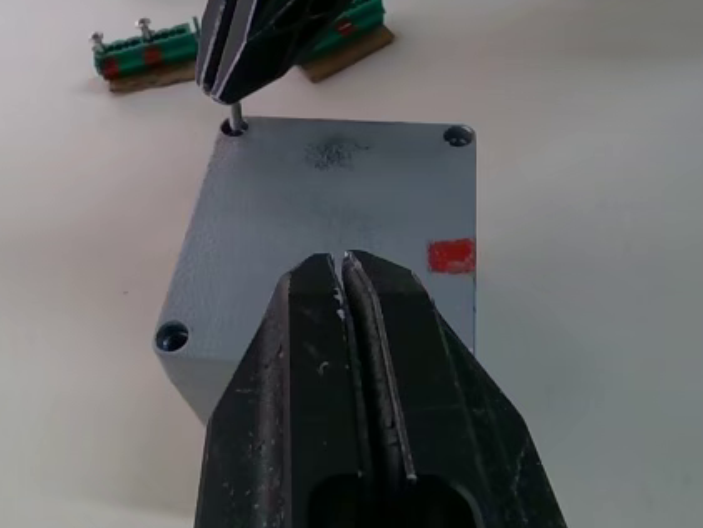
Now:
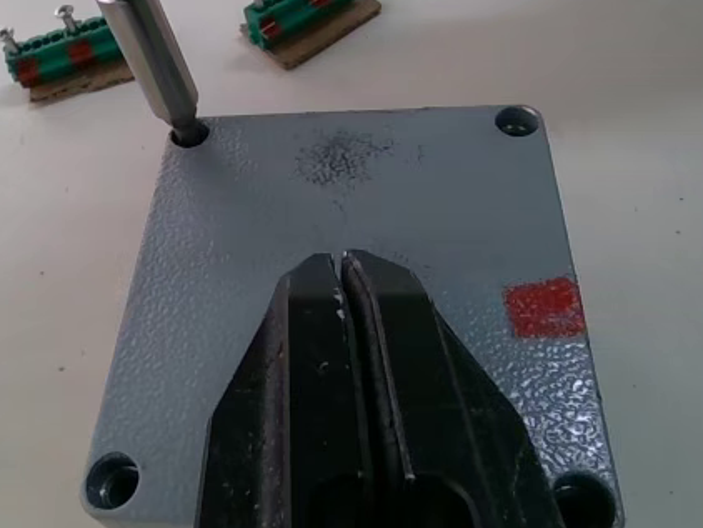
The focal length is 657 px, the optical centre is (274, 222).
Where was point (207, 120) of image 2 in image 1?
[247, 118]
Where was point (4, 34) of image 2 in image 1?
[95, 37]
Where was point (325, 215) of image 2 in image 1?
[322, 189]
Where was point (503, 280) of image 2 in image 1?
[429, 238]
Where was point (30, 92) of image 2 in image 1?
[110, 84]
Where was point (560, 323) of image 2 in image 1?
[459, 266]
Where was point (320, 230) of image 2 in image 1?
[318, 198]
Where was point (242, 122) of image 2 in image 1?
[273, 122]
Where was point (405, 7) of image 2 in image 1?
[413, 38]
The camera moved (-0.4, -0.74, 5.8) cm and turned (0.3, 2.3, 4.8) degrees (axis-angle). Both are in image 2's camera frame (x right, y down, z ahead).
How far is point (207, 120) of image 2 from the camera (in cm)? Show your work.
In image 1: (247, 118)
Lens distortion: small
With the camera's turn undone = (247, 118) rotated by (-0.3, -2.3, -4.8) degrees = (212, 125)
Disparity in x = 212 - 207 = 5 px, too small to triangulate
Depth ~ 13.2 cm
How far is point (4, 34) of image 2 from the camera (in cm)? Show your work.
In image 1: (95, 37)
Lens distortion: small
With the camera's turn undone = (95, 37) rotated by (-0.3, -2.3, -4.8) degrees = (52, 55)
Disparity in x = 52 - 4 = 48 px
Pixels from centre = 52 - 274 = -222 px
Depth = (focal length * move right - pixels from centre * move ahead) / disparity = (657 * (-0.4) - (-222) * 5.8) / 48 = (-262.8 - (-1287.6)) / 48 = 1024.8 / 48 = 21.3 cm
